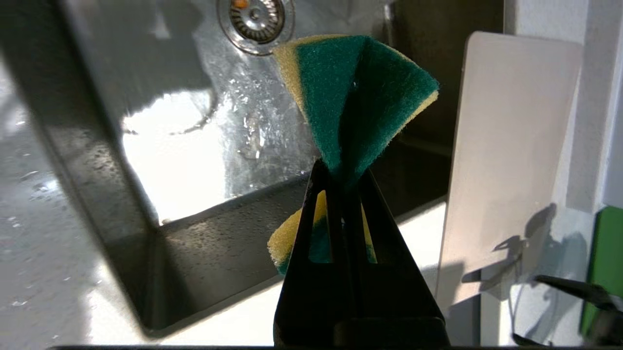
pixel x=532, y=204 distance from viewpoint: 50cm.
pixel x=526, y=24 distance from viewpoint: 40cm.
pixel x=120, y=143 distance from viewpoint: 42cm.
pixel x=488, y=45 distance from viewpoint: 37cm.
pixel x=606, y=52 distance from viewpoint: 46cm.
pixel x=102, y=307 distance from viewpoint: 25cm.
